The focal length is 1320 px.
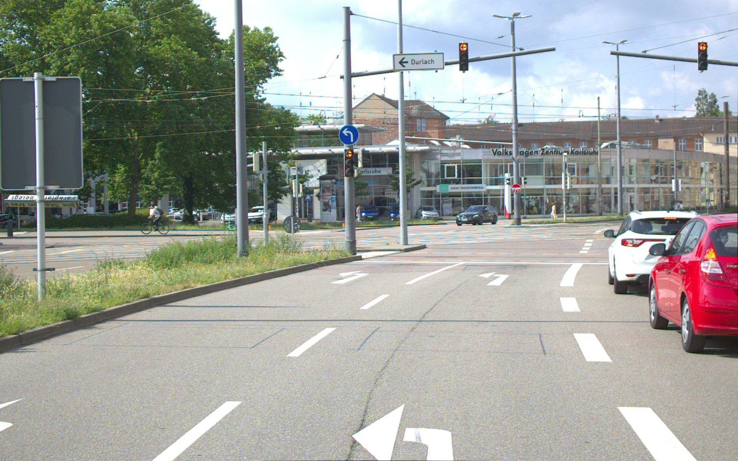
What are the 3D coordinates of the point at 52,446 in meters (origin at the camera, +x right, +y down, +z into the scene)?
(-1.96, 1.37, 8.22)

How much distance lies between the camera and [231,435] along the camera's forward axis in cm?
876

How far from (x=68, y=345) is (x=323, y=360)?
9.65 ft

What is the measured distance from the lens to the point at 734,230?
13.4m

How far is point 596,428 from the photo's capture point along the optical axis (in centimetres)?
908

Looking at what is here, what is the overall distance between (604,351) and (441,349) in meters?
1.71

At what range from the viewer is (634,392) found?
10.7m

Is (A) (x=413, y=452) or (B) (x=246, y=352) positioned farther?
(B) (x=246, y=352)

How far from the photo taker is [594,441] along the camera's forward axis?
8732mm

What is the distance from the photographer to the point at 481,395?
35.0ft

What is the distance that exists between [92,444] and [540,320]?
9.81 m

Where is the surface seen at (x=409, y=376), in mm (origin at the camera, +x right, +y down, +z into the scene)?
(380, 1325, 11654)

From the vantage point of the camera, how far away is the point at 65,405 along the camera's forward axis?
9798mm

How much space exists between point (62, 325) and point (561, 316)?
22.3ft

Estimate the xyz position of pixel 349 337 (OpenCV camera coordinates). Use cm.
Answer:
(-19, 125, 1487)

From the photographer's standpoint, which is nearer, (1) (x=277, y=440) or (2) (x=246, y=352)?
(1) (x=277, y=440)

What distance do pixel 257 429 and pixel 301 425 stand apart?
31 cm

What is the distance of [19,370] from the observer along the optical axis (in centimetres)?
1194

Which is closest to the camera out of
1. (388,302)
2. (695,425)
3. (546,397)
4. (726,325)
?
(695,425)

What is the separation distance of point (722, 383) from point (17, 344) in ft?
23.2

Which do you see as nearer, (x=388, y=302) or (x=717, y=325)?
(x=717, y=325)

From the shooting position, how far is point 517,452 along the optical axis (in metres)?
8.13

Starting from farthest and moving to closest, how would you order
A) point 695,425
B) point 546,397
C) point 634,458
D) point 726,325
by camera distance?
point 726,325 → point 546,397 → point 695,425 → point 634,458
